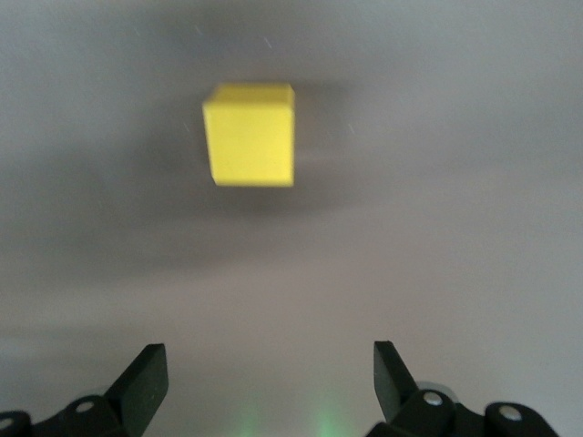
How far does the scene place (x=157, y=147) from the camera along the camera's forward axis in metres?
0.268

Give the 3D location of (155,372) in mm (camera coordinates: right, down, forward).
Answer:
(-54, 60, 138)

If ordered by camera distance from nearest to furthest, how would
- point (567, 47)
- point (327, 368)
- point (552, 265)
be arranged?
point (567, 47), point (552, 265), point (327, 368)

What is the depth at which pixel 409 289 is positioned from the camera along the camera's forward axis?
1.137 feet

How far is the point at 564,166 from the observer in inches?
10.66

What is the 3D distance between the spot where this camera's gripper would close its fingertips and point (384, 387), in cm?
5.6

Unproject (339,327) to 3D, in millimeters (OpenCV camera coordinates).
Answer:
(49, 116, 379)

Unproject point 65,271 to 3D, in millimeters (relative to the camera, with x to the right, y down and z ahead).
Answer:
(-223, 51, 340)

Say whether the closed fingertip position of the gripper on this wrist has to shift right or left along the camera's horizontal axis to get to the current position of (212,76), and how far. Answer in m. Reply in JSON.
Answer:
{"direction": "left", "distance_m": 0.044}

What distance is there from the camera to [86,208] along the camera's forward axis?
0.982ft

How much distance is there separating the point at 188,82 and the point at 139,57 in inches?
1.33

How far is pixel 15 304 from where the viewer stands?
367mm

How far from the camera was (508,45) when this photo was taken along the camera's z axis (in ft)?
0.738

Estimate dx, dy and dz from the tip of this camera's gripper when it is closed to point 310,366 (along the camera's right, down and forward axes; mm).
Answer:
(30, 115, 256)

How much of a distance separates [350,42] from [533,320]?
34.2cm

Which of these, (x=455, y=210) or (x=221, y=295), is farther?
(x=221, y=295)

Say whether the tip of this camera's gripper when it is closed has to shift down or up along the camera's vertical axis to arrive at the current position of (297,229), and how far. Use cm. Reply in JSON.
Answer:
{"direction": "up", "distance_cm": 5.1}

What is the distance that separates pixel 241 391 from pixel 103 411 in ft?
1.275

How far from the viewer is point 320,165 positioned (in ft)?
0.899

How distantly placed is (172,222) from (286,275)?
0.378ft

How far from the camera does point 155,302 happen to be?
36.2 cm

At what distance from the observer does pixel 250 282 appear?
0.344 metres

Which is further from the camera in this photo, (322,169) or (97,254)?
(97,254)

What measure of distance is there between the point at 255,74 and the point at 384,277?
0.707ft

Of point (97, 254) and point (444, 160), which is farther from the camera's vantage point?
point (97, 254)

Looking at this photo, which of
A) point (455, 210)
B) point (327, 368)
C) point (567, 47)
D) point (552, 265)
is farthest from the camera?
point (327, 368)

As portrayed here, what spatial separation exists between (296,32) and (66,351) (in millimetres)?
429
